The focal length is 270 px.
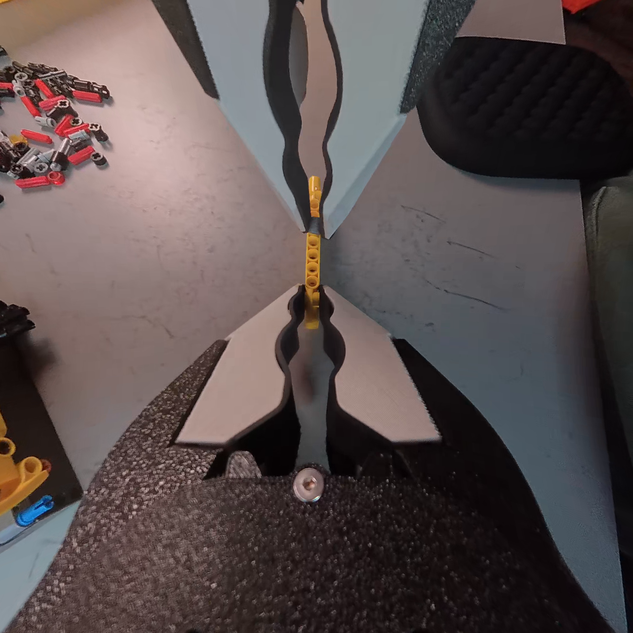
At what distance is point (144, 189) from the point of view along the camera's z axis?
170 millimetres

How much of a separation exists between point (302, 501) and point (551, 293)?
21.7cm

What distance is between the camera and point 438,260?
0.593ft

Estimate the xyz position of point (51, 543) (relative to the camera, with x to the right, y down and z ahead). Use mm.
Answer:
(-118, 101, 118)

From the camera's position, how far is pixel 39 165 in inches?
6.41

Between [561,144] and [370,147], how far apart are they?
8.07 inches

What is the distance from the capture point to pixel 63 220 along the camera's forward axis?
0.159 m

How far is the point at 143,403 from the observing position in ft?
0.452

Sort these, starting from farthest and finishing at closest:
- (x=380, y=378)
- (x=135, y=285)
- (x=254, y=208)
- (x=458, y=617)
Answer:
1. (x=254, y=208)
2. (x=135, y=285)
3. (x=380, y=378)
4. (x=458, y=617)

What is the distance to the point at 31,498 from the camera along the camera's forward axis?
0.102 meters

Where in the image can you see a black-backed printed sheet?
[37,455]

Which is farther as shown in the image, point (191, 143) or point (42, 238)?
point (191, 143)

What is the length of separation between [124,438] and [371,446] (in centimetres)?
6.1

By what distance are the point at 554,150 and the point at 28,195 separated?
354 millimetres

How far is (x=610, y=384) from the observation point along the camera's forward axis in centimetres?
16.4

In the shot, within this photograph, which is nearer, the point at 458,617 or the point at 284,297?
the point at 458,617

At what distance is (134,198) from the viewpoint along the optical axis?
16.8 centimetres

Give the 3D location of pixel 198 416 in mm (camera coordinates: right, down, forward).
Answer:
(-31, 26, 69)
